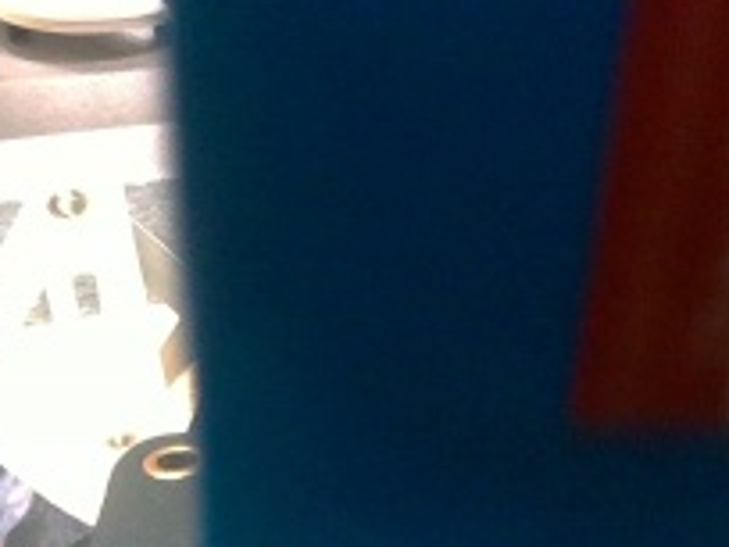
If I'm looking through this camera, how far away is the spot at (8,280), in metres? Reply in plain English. From where the picture was taken, the spot at (8,280) is about 0.210 meters away.
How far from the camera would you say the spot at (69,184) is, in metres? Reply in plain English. Along the camera's viewing axis, the spot at (69,184) is 0.196 meters out.
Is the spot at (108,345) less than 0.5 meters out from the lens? yes
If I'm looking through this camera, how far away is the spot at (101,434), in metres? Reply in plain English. From the lens, the spot at (101,434) is about 0.258 meters away.
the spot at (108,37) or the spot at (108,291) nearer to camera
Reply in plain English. Of the spot at (108,37) and the spot at (108,291), the shallower in depth is the spot at (108,291).
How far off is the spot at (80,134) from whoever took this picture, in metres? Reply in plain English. The camera sees the spot at (80,134) at a depth of 1.593 meters.
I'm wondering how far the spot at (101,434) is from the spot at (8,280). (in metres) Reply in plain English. Taking depth into account, the spot at (8,280) and the spot at (101,434) are 0.071 meters apart.
